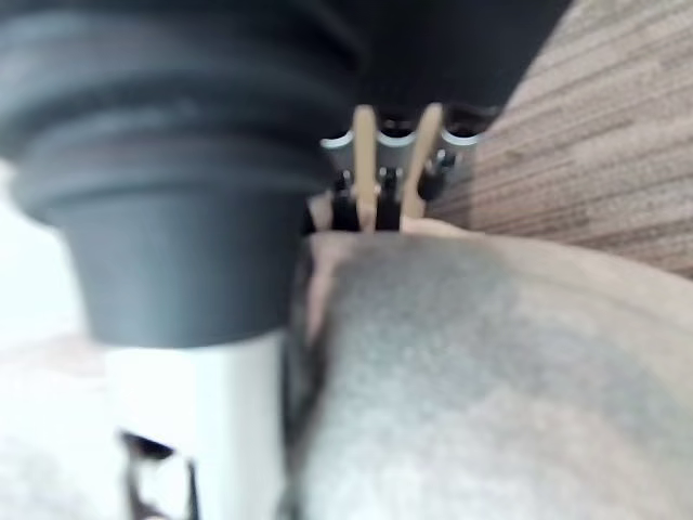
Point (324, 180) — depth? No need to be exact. 0.06 m
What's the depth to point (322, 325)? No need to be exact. 0.10 m
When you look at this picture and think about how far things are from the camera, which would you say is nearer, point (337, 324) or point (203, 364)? Point (203, 364)
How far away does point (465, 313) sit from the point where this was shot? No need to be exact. 0.10 m
